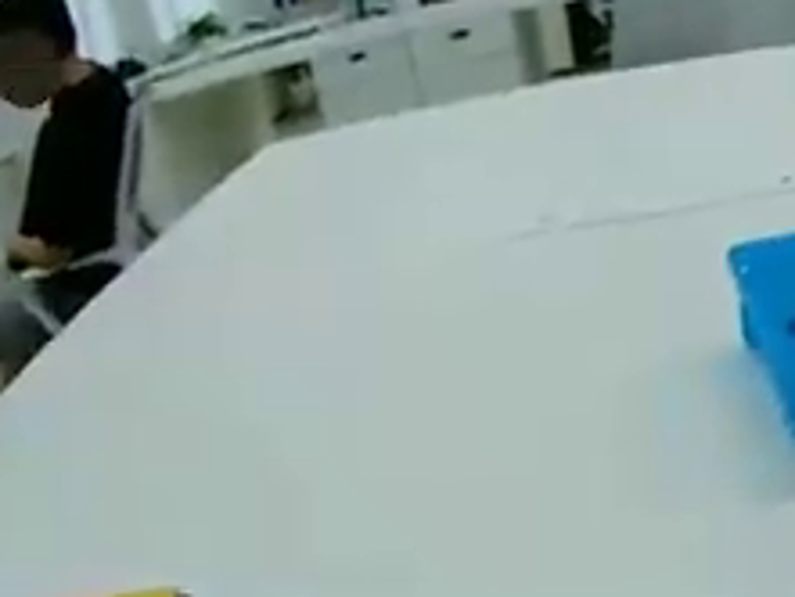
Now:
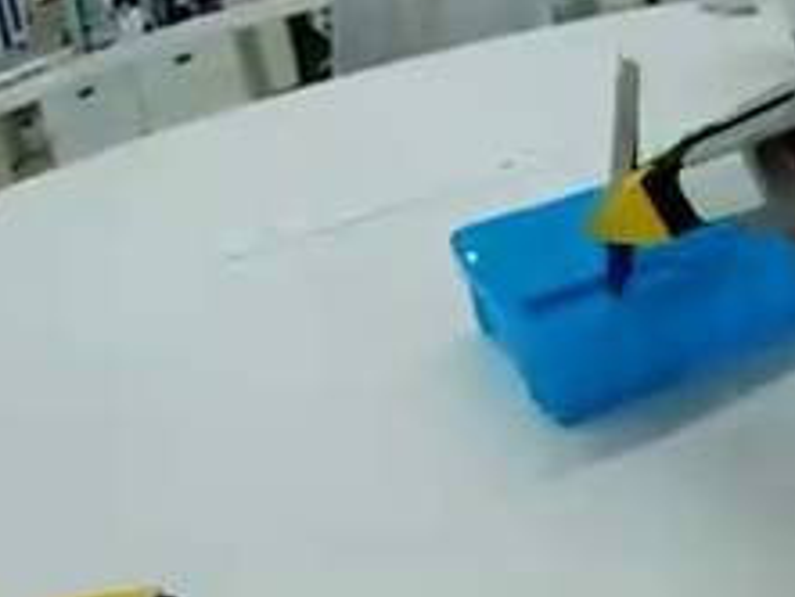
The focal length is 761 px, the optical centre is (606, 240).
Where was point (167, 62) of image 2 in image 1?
[442, 36]
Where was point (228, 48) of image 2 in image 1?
[505, 27]
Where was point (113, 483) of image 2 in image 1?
[353, 440]
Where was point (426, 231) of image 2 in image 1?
[698, 239]
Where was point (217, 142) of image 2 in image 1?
[490, 122]
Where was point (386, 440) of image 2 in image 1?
[633, 439]
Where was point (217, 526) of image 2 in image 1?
[452, 497]
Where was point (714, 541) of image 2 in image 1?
out of view
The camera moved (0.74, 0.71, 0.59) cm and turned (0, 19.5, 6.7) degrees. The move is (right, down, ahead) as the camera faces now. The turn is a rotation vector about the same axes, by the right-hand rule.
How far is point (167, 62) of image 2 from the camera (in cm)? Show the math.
Same point in image 1: (442, 36)
Lens distortion: too large to triangulate
Depth by eye ≈ 225.4 cm
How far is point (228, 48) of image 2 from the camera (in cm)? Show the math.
Same point in image 1: (505, 27)
Lens distortion: too large to triangulate
Depth by eye ≈ 233.4 cm
